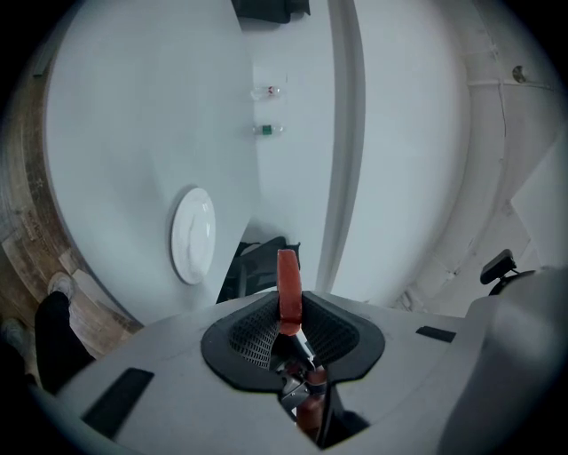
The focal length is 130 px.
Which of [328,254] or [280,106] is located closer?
[280,106]

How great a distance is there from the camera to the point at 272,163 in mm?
905

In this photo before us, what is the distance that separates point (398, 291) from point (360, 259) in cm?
147.4

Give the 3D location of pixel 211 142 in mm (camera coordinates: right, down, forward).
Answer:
(-180, -204, 266)

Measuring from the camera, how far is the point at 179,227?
0.17 metres

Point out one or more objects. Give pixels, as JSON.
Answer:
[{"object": "meat", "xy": [287, 269]}]

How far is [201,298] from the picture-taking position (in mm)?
214

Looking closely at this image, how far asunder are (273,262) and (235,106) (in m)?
1.04

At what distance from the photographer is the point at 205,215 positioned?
24.7 centimetres

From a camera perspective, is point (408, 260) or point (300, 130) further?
point (408, 260)

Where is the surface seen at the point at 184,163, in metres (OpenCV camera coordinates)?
(-0.174, -0.107, 0.182)

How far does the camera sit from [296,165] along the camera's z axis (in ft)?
3.03

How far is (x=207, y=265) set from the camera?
234 millimetres

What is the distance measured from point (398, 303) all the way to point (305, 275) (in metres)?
2.10

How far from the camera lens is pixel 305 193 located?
40.79 inches

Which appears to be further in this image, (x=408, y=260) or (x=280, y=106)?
(x=408, y=260)

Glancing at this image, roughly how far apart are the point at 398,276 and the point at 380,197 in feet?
4.63

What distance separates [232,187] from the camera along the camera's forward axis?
42.9 centimetres
